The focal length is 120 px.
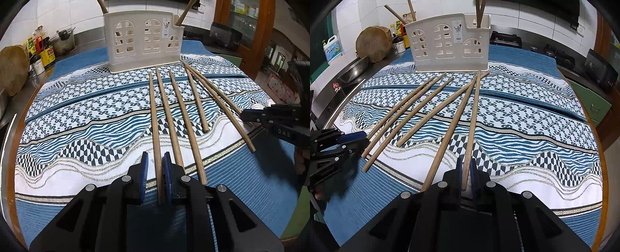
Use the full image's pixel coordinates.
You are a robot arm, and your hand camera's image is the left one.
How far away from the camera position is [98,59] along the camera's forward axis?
0.310 meters

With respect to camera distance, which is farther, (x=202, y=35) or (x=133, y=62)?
(x=202, y=35)

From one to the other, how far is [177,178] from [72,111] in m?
0.190

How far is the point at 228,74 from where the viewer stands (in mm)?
280

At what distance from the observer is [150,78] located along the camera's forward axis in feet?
0.731

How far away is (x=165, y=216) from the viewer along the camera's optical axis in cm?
9.0

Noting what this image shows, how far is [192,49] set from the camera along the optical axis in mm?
412

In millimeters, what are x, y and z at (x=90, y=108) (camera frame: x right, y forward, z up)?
(-106, 170, 27)

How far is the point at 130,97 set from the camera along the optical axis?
0.620ft

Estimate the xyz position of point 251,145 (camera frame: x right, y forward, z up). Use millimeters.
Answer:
(146, 138, -30)

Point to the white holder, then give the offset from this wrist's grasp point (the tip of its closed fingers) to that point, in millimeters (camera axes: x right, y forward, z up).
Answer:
[143,38], offset (-27, 73, 218)

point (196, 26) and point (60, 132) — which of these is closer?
point (60, 132)

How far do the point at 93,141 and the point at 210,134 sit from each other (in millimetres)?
154

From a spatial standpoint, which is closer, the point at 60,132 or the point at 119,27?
the point at 60,132

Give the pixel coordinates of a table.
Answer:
(242, 186)

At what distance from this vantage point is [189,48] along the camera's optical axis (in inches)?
16.23

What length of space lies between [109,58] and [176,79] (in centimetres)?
15.7

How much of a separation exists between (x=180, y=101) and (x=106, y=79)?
6.38 inches

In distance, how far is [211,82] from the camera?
246 mm
